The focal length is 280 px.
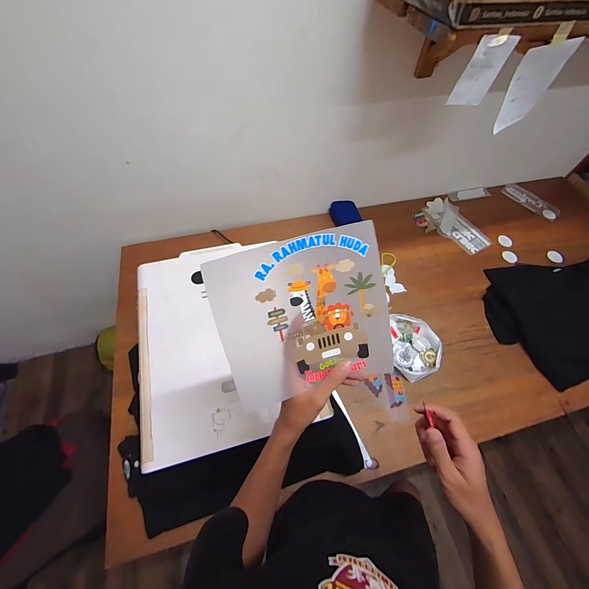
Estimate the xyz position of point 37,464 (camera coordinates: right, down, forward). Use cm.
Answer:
(-87.9, 58.4, 95.1)

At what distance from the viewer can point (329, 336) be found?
1.190 feet

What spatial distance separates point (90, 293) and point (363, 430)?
5.805 feet

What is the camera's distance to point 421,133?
0.97 meters

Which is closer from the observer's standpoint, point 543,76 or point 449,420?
point 449,420

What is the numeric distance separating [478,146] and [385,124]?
520mm

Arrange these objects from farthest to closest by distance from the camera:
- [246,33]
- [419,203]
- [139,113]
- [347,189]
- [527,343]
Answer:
1. [419,203]
2. [347,189]
3. [527,343]
4. [139,113]
5. [246,33]

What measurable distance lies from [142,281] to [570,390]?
50.59 inches

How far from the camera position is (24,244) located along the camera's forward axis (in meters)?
1.38

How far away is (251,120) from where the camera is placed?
84.4 cm

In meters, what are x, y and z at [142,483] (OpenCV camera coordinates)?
(-0.336, 0.418, 0.613)

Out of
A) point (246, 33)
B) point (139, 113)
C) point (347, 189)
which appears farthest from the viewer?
point (347, 189)

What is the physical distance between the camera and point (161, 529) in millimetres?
610

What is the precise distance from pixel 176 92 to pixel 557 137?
4.987ft

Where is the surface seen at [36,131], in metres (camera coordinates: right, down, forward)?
(-1.124, -0.710, 1.209)

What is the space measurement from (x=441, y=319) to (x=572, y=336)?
1.330 feet

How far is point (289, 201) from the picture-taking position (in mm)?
1070

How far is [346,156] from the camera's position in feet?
3.26

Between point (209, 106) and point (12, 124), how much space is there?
3.216 ft

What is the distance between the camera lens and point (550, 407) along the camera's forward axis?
81.1 cm

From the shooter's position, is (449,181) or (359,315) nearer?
(359,315)

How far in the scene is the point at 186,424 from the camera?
588 mm

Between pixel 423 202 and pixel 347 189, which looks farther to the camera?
pixel 423 202
